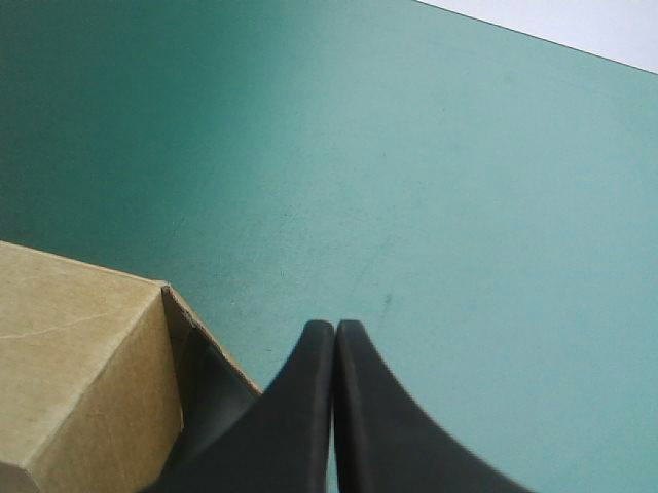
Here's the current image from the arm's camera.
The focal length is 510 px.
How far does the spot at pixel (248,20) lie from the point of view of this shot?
55.4 centimetres

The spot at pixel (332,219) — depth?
46.8 centimetres

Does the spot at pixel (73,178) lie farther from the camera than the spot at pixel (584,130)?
No

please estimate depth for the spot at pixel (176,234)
44.5 centimetres

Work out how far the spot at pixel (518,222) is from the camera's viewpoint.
49.1 centimetres

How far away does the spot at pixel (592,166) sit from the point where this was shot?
52.9 centimetres

